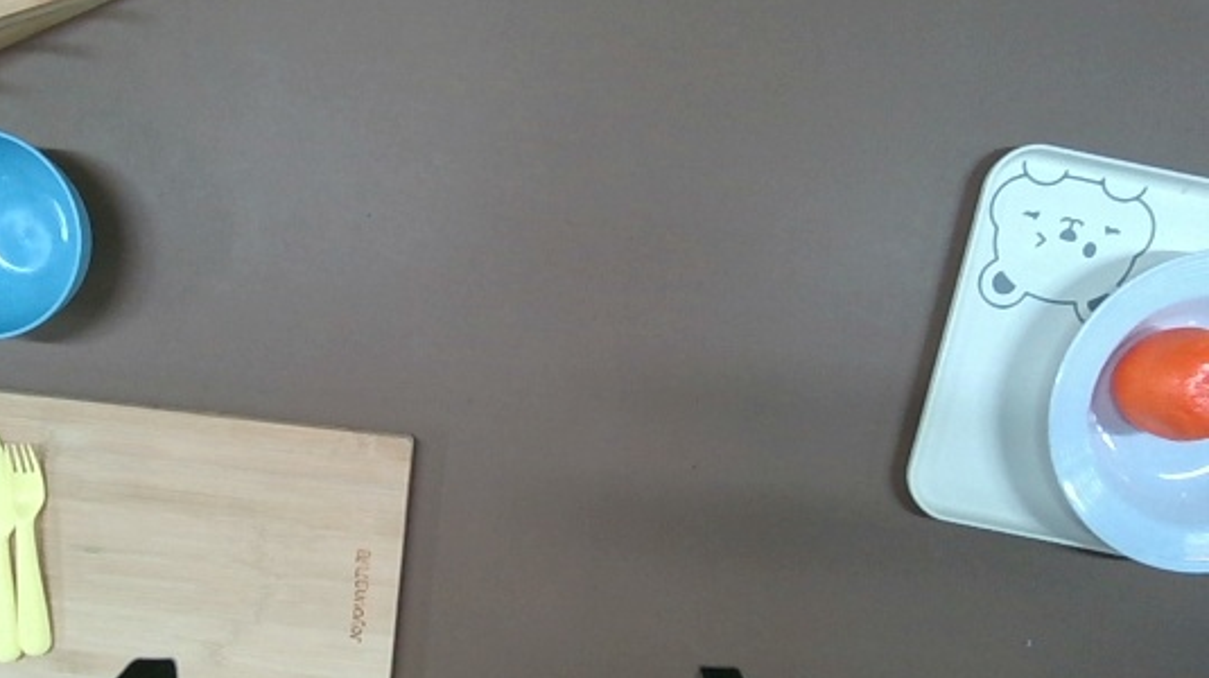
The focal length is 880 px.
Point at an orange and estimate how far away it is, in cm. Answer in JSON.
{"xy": [1160, 376], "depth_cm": 55.3}
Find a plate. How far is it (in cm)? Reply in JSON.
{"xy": [1135, 487], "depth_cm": 61.6}
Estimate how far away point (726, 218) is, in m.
0.603
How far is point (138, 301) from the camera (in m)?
0.617
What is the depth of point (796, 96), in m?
0.592
